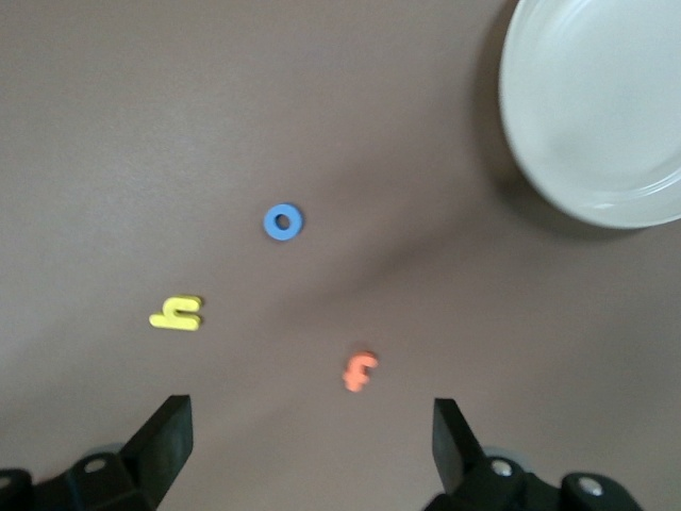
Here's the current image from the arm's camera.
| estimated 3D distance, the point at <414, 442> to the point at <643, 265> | 22.6cm |
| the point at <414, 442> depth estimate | 33.7cm |
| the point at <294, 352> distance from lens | 31.2cm |
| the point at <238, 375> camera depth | 31.4cm |
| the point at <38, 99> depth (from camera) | 26.3cm |
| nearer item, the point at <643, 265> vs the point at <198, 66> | The point at <198, 66> |
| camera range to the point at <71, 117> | 26.6cm |
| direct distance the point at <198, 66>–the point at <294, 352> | 20.9cm |
